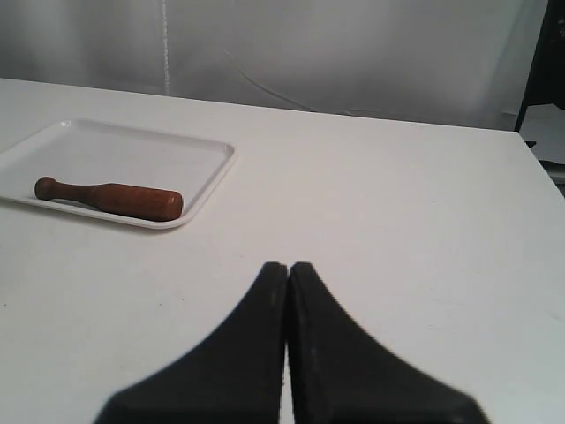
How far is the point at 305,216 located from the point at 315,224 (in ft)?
0.06

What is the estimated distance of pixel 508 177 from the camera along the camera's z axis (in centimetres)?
57.6

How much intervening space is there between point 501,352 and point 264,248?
0.700 ft

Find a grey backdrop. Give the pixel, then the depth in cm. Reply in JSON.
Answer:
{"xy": [353, 52], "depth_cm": 74.6}

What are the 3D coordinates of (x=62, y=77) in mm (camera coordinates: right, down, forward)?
(-412, -220, 826)

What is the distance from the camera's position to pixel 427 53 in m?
0.73

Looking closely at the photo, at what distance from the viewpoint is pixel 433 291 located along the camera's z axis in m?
0.39

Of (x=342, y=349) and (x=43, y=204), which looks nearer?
(x=342, y=349)

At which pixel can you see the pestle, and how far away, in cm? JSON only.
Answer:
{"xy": [109, 197], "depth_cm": 43.7}

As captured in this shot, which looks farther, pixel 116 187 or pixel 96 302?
pixel 116 187

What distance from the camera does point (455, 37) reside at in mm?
712

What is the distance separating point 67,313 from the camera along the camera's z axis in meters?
0.34

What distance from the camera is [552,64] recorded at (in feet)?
2.50

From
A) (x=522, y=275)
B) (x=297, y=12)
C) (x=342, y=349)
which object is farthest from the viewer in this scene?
(x=297, y=12)

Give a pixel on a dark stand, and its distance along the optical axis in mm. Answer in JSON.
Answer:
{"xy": [544, 79], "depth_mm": 771}

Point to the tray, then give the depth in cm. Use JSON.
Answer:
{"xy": [115, 147], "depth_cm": 57.3}

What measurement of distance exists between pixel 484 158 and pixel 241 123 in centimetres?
35.5

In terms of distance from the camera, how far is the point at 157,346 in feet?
1.04

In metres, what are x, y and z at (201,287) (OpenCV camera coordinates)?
(-0.068, 0.079, 0.370)

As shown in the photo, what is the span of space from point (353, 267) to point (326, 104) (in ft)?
1.52

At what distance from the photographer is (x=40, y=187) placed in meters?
0.45
